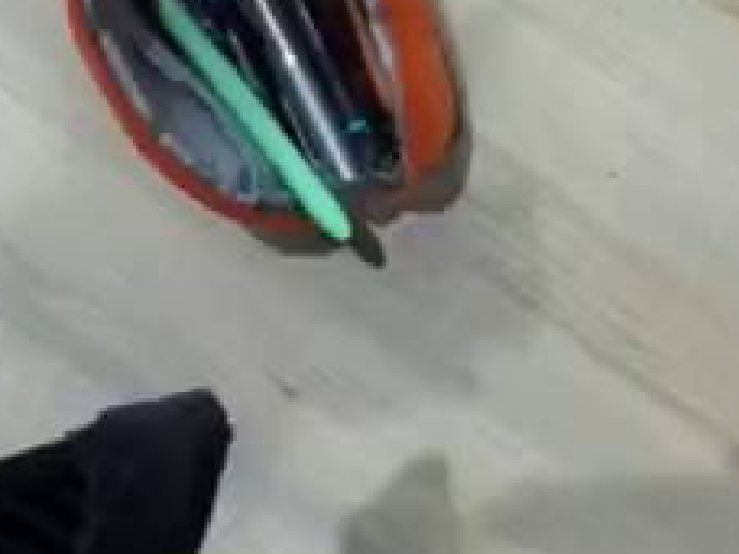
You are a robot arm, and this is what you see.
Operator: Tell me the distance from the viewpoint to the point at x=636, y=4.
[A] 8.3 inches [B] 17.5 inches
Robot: [B] 17.5 inches
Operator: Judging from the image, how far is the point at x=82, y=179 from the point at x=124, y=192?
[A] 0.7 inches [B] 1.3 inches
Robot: [A] 0.7 inches
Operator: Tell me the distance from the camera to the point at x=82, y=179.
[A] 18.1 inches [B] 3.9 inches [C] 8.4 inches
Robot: [A] 18.1 inches
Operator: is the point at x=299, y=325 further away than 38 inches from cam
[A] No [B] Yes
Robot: [A] No
